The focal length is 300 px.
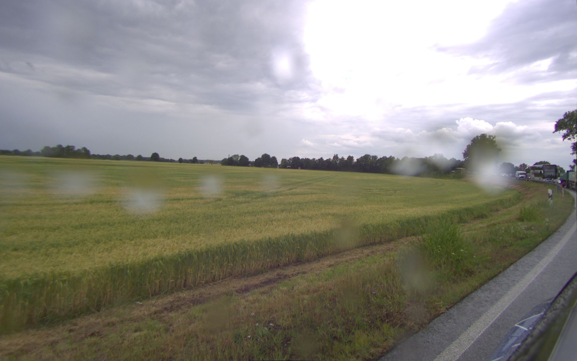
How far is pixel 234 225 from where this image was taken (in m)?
9.91

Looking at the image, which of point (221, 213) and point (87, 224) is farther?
point (221, 213)

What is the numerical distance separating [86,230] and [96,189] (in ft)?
52.6

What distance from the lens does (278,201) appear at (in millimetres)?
18282

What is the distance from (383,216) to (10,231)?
40.8 ft

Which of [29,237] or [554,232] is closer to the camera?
[29,237]

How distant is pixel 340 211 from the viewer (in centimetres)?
1422

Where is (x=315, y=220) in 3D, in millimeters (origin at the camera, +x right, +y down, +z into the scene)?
(1216, 1612, 11595)

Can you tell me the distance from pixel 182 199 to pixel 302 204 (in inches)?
296

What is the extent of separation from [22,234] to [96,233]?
1809 millimetres

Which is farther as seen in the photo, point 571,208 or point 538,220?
point 571,208

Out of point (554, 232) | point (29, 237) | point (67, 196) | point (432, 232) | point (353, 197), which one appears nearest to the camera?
point (29, 237)

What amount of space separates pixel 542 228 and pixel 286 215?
838 centimetres

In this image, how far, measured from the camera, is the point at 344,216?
1266 centimetres

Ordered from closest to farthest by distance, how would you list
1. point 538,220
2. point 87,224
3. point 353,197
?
1. point 87,224
2. point 538,220
3. point 353,197

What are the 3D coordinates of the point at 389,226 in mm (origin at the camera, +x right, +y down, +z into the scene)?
(3761, 1690, 10669)

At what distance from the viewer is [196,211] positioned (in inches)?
520

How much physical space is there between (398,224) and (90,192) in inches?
736

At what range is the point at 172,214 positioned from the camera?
1172 centimetres

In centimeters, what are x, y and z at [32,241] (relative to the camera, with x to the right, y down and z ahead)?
(-595, 146, 703)

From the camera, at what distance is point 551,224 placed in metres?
8.58

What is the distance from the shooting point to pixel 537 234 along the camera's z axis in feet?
25.8

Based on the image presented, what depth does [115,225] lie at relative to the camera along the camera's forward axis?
30.0 feet
